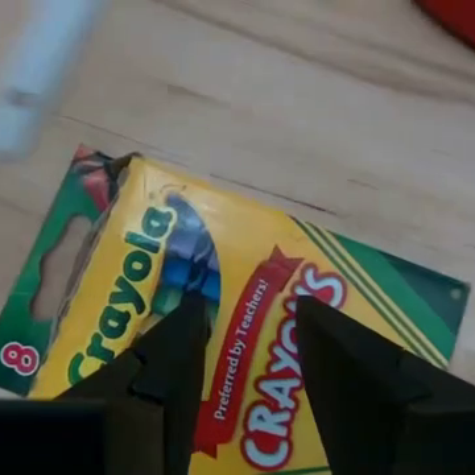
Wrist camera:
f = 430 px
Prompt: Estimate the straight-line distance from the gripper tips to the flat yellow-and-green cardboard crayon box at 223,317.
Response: approx 1.1 centimeters

